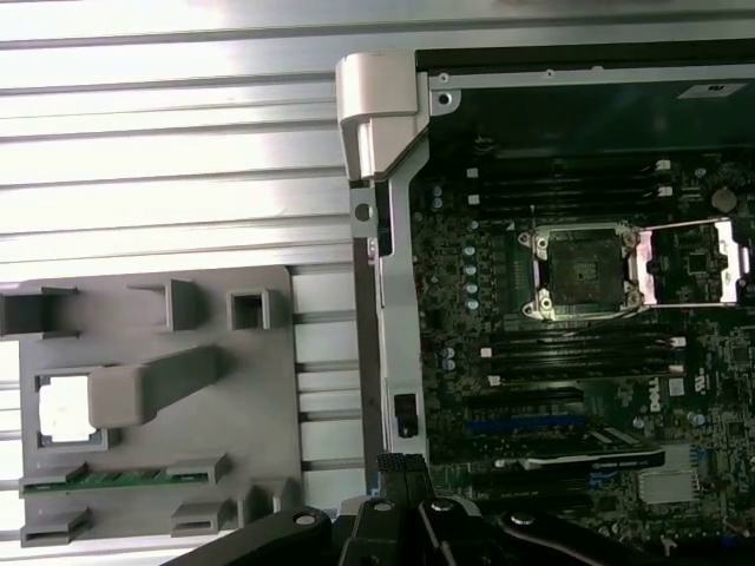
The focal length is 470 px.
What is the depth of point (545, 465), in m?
0.293
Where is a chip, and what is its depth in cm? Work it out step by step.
Position in the image: (65, 409)
Endpoints: (65, 377), (68, 442)
Size in pixels = √((68 − 65)² + (442 − 377)²) = 65 px
Real size ≈ 5.0 cm
Distance = focal length × real size / size in pixels = 470 × 5.0 / 65 = 36.2 cm
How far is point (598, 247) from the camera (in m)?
0.363
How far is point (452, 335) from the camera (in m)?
0.362
